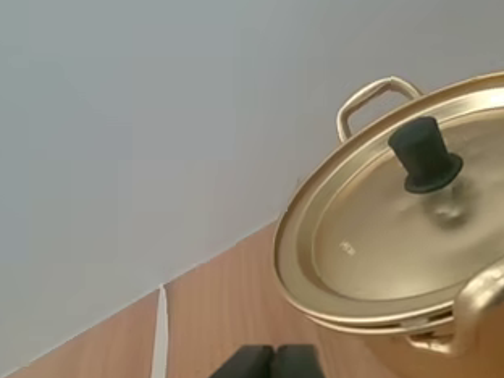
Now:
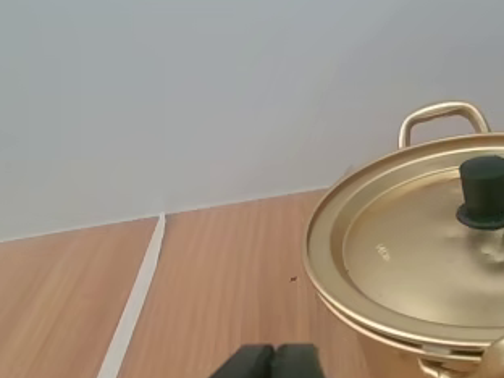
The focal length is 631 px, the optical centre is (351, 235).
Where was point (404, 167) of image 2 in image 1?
[349, 160]
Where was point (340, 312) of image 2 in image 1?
[318, 319]
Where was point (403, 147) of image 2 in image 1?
[344, 141]
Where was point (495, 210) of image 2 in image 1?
[438, 169]
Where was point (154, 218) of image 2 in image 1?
[155, 292]
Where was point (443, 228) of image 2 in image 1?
[396, 204]
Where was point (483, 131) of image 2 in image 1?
[415, 98]
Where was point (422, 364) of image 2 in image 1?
[412, 340]
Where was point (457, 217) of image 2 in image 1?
[406, 188]
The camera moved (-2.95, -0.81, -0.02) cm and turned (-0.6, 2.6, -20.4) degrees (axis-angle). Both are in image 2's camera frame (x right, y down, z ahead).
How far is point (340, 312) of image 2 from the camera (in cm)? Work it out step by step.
In image 1: (318, 319)
Lens distortion: small
With the camera's turn undone = (318, 319) rotated by (0.6, -2.6, 20.4) degrees = (264, 291)
Parallax in x = 264 - 340 = -76 px
Pixels from centre = 264 - 351 = -87 px
Depth = (focal length * move right - pixels from centre * move ahead) / parallax = (631 * (-2.95) - (-87) * (-0.02)) / (-76) = (-1861.45 - 1.74) / (-76) = -1863.19 / (-76) = 24.5 cm
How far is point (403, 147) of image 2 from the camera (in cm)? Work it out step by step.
In image 1: (344, 141)
Lens distortion: small
With the camera's turn undone = (344, 141) rotated by (0.6, -2.6, 20.4) degrees = (350, 133)
Parallax in x = 350 - 403 = -53 px
Pixels from centre = 350 - 351 = -1 px
Depth = (focal length * move right - pixels from centre * move ahead) / parallax = (631 * (-2.95) - (-1) * (-0.02)) / (-53) = (-1861.45 - 0.02) / (-53) = -1861.47 / (-53) = 35.1 cm
